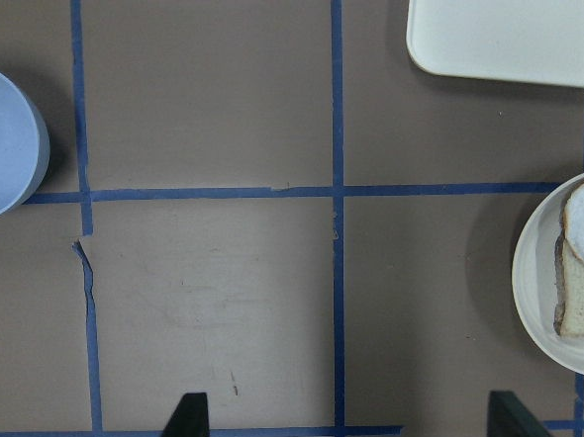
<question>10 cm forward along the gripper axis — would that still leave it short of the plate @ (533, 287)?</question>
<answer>Yes.</answer>
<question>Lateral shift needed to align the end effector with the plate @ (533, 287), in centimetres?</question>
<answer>Right by 20.4 cm.</answer>
